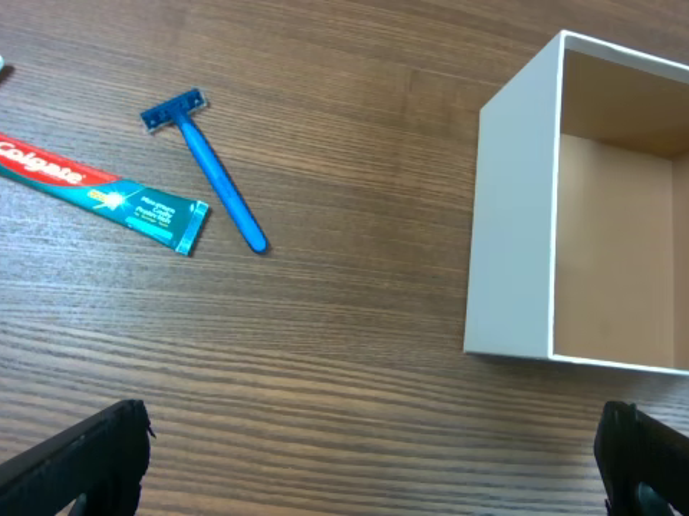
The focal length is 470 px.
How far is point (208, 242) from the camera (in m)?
0.296
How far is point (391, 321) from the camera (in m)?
0.316
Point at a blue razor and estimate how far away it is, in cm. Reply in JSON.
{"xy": [210, 164], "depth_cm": 28.9}
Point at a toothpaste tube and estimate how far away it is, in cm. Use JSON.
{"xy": [73, 181], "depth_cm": 26.8}
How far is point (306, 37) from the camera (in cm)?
33.5
